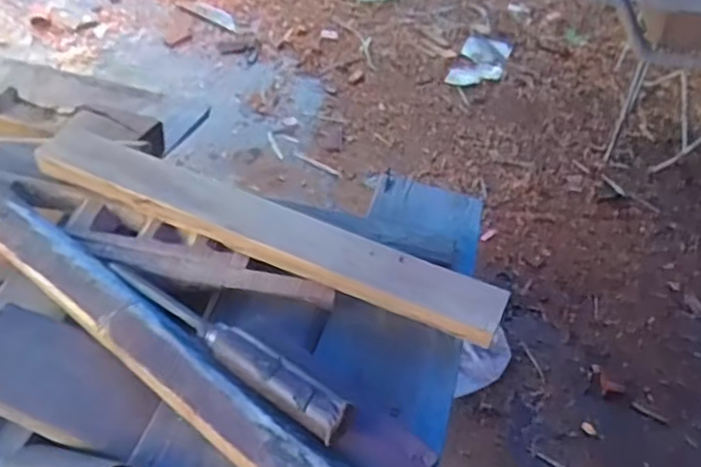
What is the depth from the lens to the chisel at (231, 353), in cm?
50.0
